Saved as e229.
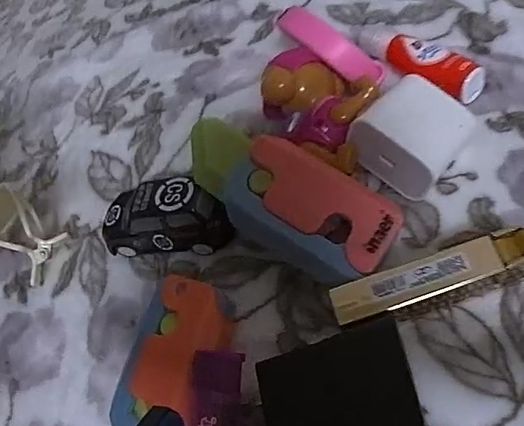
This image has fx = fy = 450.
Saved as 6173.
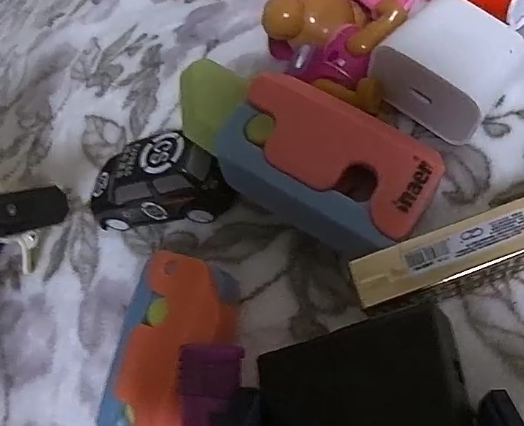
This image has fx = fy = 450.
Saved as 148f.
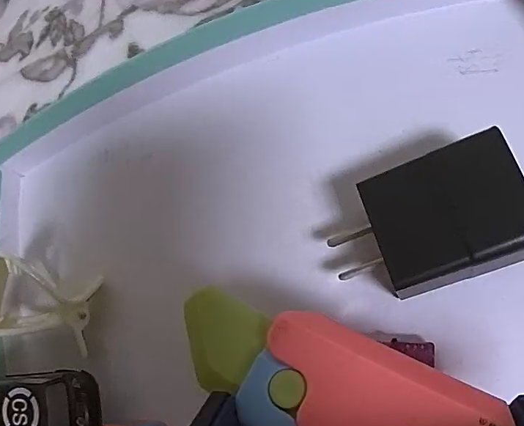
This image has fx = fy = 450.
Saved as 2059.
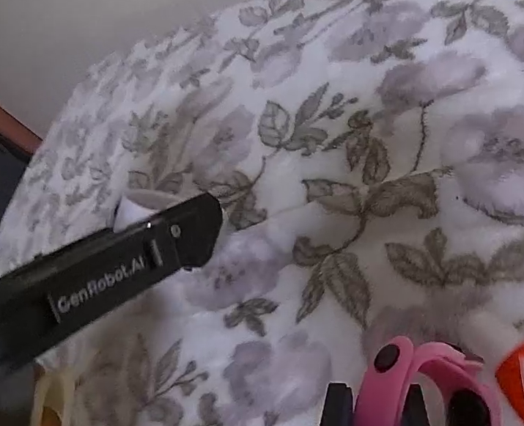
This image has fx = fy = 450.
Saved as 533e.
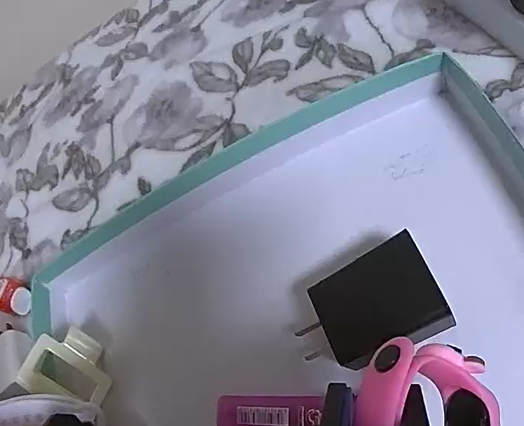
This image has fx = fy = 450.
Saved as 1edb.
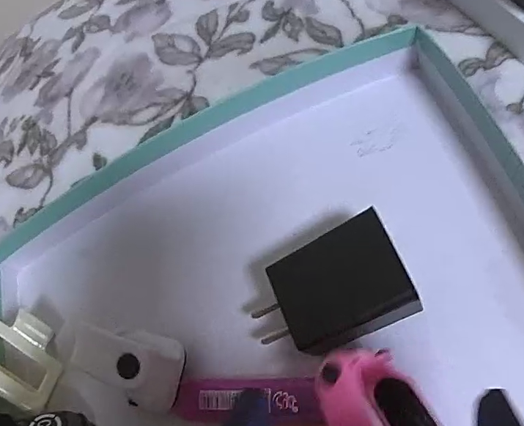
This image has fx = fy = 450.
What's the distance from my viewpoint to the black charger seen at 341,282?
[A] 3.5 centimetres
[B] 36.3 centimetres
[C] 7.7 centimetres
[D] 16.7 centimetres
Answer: D
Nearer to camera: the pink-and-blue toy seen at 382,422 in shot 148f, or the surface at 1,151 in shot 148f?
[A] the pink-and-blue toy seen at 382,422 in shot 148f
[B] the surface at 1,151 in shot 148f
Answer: A
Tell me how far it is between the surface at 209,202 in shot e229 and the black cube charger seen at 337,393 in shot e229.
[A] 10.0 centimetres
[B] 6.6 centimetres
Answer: A
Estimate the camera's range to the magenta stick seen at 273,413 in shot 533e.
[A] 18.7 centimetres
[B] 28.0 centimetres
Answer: A
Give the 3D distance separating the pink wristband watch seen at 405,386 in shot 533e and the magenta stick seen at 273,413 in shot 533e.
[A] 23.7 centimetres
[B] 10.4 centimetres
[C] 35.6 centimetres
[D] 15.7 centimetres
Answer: B
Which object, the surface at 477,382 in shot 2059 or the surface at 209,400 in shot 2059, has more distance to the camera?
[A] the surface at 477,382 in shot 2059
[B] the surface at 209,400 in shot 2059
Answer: B
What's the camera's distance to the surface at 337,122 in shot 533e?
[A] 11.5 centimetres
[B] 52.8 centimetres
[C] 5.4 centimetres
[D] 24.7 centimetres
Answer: D
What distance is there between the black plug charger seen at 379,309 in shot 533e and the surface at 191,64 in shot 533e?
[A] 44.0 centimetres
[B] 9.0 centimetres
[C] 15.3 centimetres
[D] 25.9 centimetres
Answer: D
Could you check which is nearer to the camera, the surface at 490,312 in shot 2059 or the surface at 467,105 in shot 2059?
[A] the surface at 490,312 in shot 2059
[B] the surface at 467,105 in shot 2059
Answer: A
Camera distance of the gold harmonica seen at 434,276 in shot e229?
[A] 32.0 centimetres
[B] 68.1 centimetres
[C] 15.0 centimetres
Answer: C
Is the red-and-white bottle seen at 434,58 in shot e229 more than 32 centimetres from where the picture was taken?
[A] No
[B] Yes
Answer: A
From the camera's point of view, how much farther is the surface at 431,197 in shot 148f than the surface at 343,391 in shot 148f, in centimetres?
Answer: 2.6 centimetres.
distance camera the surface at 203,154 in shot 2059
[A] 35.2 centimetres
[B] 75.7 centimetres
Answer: A
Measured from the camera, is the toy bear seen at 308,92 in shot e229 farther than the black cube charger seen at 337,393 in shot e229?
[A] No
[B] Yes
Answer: B
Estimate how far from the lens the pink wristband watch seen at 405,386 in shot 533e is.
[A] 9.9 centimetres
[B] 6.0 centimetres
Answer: A
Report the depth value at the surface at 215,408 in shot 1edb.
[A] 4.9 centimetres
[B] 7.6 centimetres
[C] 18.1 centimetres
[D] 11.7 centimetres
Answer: C
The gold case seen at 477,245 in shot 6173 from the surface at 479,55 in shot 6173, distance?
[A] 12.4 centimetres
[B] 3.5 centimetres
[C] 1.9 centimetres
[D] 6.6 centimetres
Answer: D
